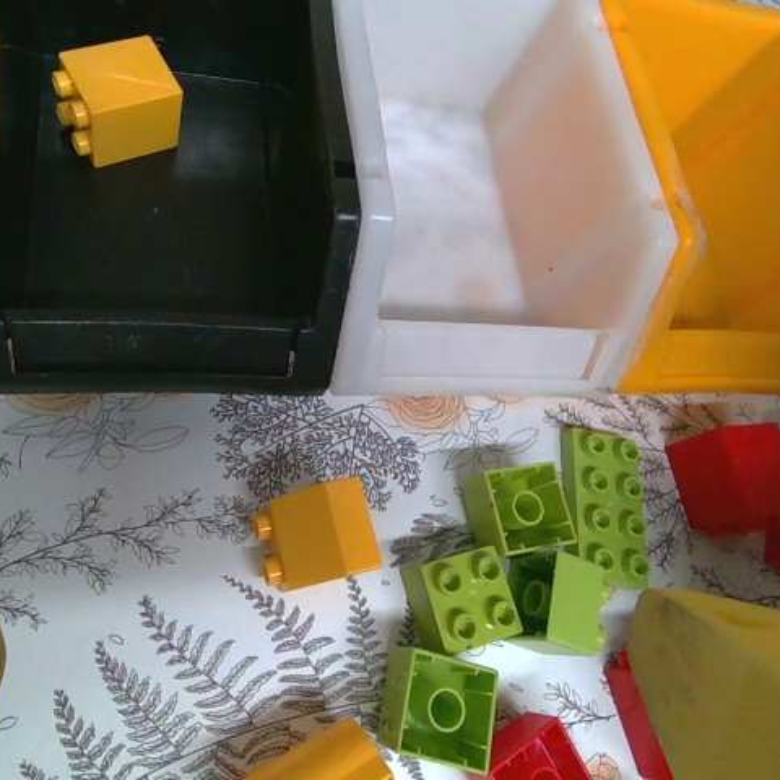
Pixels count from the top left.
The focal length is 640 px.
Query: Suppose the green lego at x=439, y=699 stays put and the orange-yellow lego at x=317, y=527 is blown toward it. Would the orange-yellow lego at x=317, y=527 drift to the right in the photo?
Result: yes
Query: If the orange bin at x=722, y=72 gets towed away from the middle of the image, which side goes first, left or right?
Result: right
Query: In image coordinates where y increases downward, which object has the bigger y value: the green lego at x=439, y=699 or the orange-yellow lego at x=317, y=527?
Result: the green lego
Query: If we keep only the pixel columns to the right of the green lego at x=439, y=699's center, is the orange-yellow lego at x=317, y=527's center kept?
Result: no
